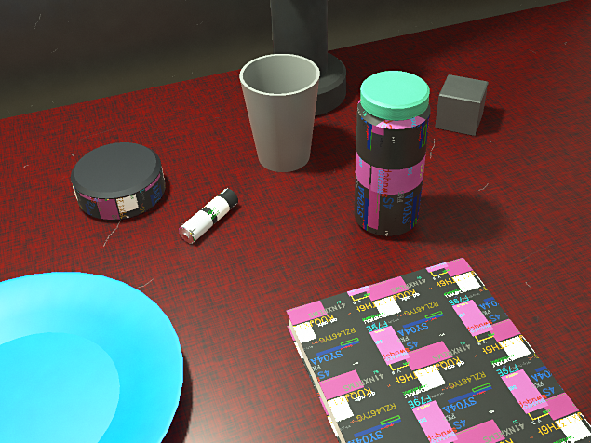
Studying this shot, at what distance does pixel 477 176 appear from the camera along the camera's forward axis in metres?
0.710

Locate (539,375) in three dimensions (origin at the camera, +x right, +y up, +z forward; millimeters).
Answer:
(176, -111, 510)

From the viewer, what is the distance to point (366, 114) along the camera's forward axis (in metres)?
0.573

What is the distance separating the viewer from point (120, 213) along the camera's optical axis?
667mm

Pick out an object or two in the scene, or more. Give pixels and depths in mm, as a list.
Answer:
- battery [208, 216]: 654 mm
- jar [391, 152]: 578 mm
- cup [281, 113]: 664 mm
- cube [461, 104]: 740 mm

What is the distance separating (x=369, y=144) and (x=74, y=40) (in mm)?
435

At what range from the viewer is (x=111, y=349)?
1.836ft

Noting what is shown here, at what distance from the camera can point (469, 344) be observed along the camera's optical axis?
1.746 feet

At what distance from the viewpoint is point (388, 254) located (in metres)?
0.633

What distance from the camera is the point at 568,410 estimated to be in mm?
488

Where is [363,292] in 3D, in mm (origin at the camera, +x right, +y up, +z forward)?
(55, -58, 574)

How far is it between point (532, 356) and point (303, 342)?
170mm

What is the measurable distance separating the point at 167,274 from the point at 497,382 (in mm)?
291

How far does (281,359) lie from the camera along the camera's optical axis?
1.815ft

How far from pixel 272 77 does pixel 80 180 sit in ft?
0.696
